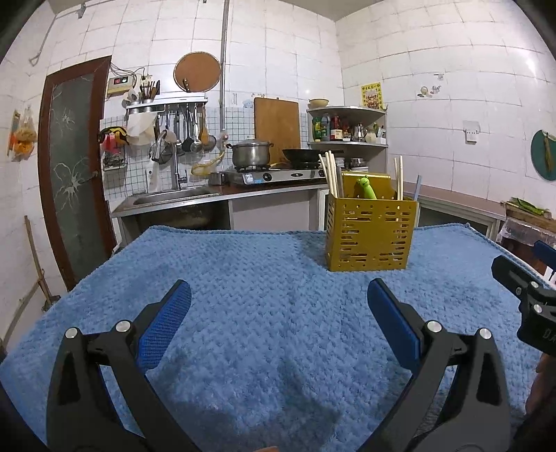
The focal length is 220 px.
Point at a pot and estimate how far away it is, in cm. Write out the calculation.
Pixel: (251, 153)
Edge pixels: (249, 139), (251, 166)
Size in pixels = √((251 − 249)² + (166 − 139)²) = 27 px
Actual size ≈ 16.7 cm
Distance from the camera = focal length × actual size / size in pixels = 220 × 16.7 / 27 = 136.1 cm
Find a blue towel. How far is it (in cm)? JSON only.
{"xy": [261, 285], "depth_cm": 32.3}
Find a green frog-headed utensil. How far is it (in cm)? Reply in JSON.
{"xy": [365, 187], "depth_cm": 36.7}
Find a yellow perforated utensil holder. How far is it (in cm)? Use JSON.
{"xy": [372, 234], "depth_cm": 33.2}
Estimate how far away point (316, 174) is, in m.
1.393
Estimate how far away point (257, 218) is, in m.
1.233
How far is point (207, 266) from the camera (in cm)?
37.5
